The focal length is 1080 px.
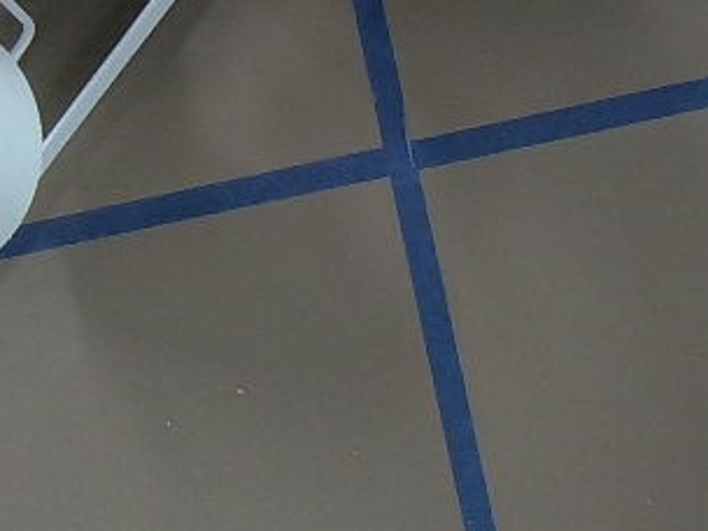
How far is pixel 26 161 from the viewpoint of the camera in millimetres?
269

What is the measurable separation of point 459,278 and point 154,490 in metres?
0.12

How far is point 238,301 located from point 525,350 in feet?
0.31

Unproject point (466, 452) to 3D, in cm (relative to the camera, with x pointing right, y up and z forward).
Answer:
(3.7, -6.1, 35.5)

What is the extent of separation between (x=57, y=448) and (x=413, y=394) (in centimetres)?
11.9

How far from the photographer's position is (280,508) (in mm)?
358

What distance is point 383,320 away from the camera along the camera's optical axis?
356 millimetres

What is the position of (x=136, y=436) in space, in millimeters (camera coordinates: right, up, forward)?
(-72, -56, 360)

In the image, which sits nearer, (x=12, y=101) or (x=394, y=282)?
(x=12, y=101)

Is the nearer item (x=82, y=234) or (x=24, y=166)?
(x=24, y=166)

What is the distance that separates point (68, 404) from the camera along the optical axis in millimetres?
361

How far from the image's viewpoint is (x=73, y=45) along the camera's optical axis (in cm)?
35.9

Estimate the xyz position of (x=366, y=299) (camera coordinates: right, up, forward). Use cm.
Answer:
(0.4, -1.1, 35.6)

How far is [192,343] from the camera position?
35.9 centimetres

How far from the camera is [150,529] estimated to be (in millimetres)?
360

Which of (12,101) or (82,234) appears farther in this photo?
(82,234)

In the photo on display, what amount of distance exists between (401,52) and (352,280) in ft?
0.25

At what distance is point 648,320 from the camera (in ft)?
1.15

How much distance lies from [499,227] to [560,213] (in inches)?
0.79

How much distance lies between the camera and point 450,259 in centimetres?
35.4

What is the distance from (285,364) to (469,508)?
0.08m
